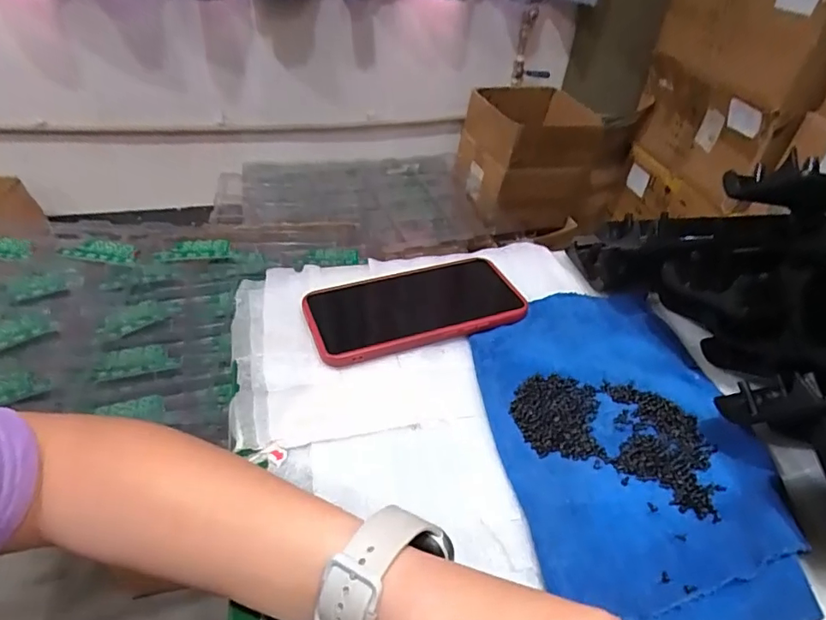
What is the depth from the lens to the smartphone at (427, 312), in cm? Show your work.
Opposite edges: (311, 335), (513, 286)
Actual span across the line of sight ≈ 16.3 cm
Apparent span = √((513 − 311)² + (335 − 286)²) = 208 px
Focal length ≈ 520 px
Distance from the camera = focal length × actual span / apparent span = 520 × 16.3 / 208 = 40.8 cm
